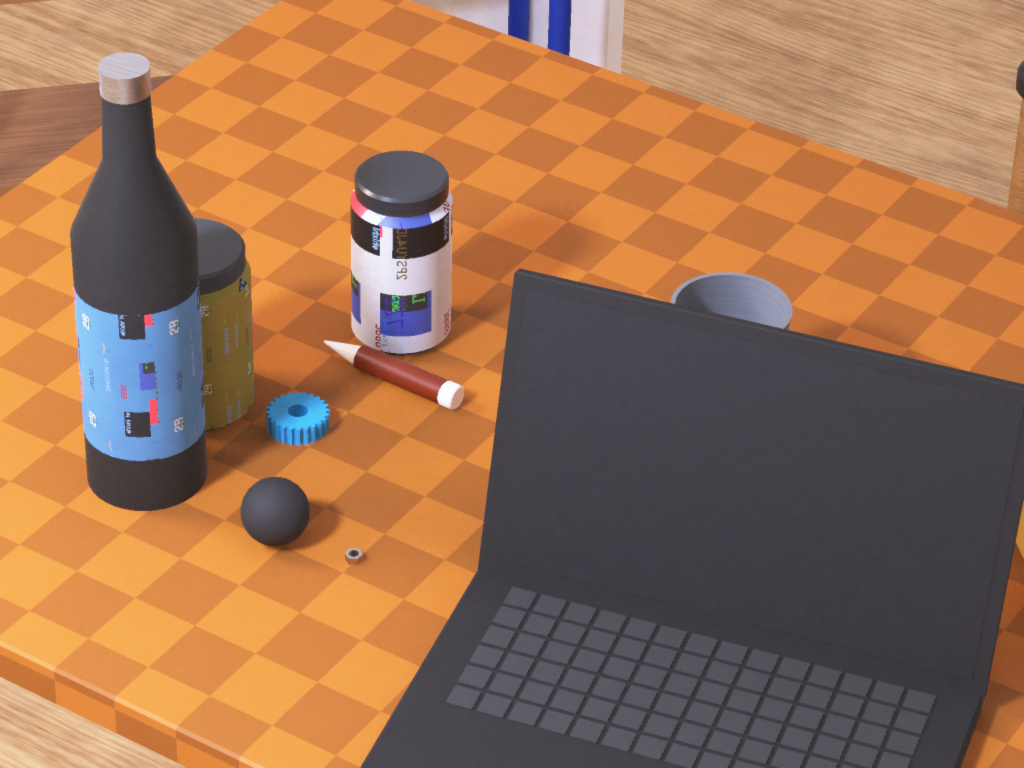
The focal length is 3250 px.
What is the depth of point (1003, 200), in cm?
399.9
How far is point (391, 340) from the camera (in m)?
2.15
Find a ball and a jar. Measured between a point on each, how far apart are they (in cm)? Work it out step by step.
Ball: at (275, 511), depth ~ 197.8 cm
Jar: at (401, 252), depth ~ 211.1 cm
Difference across the image ~ 17.8 cm
Depth difference = 211.1 - 197.8 = 13.3 cm
Distance = sqrt(difference across the image**2 + depth difference**2) = sqrt(17.8**2 + 13.3**2) = 22.2 cm
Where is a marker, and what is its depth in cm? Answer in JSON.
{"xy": [401, 374], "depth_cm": 212.7}
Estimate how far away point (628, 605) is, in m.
1.95
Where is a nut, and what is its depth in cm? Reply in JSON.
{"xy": [353, 556], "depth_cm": 200.0}
